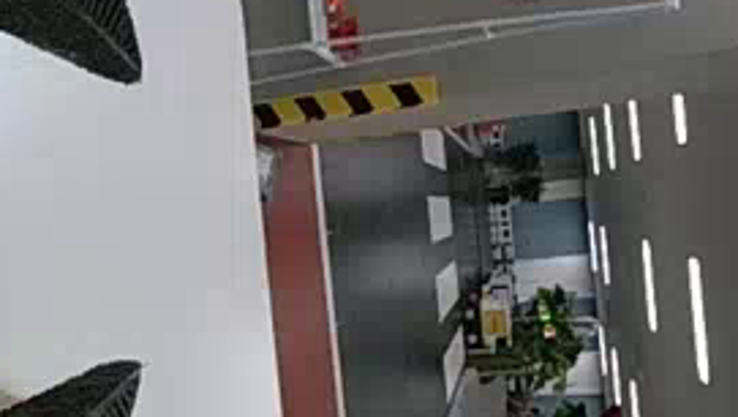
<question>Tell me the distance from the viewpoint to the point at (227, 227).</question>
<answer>0.555 meters</answer>
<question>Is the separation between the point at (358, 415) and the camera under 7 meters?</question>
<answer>yes</answer>
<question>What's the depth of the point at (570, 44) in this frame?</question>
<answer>2.043 meters</answer>
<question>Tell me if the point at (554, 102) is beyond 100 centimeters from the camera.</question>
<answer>yes</answer>
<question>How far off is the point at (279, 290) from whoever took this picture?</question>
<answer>2.614 meters</answer>
